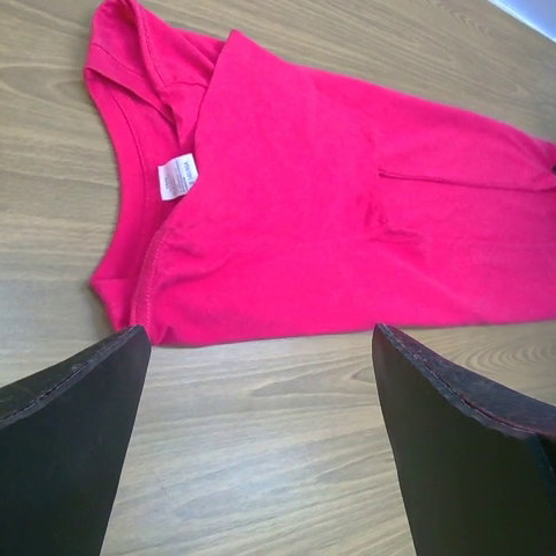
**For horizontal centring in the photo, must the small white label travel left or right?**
right

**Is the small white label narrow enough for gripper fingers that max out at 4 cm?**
yes

